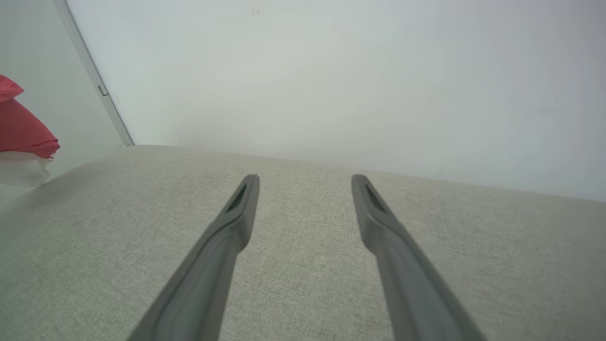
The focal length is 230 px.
3D distance between the pale wall near (x=331, y=71) and the metal strip near (x=95, y=80):
829 millimetres
pixel (x=280, y=251) depth:
236 millimetres
camera-to-pale wall near (x=331, y=71) distance:
483 millimetres
the metal strip near (x=95, y=80)/pixel (x=118, y=190) farther from lens:
the metal strip near (x=95, y=80)
point-to-point distance pixel (x=419, y=174)–pixel (x=280, y=251):
409 millimetres
pixel (x=75, y=231) depth estimate:
288 millimetres
